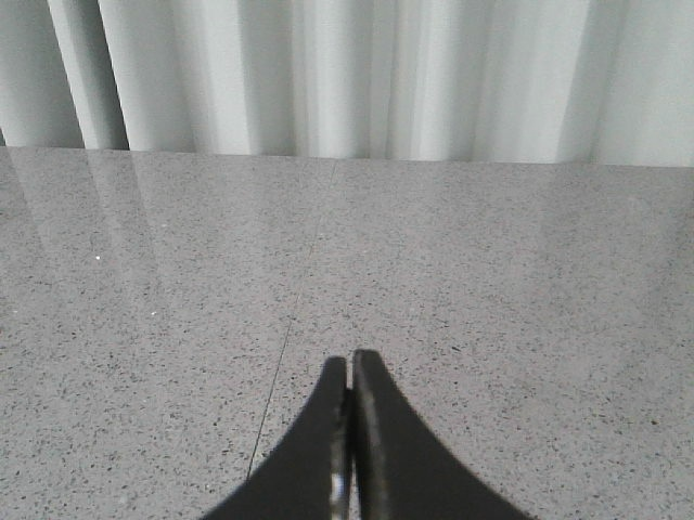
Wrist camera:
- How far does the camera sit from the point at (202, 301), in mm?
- 432 mm
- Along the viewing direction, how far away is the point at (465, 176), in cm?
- 64.7 cm
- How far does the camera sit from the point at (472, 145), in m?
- 0.709 m
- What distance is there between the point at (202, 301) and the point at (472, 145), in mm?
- 435 mm
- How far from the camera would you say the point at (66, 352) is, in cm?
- 38.2 cm
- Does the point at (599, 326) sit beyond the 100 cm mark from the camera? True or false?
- False
